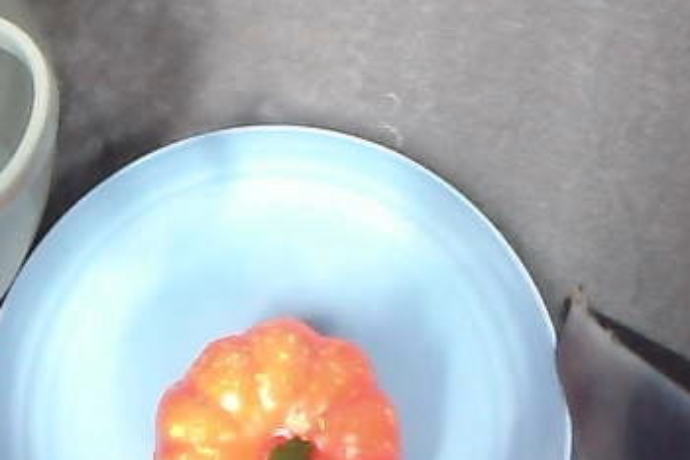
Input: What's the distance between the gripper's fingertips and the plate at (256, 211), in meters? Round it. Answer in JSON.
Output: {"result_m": 0.22}
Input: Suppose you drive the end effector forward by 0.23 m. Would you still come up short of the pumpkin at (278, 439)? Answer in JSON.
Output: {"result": false}
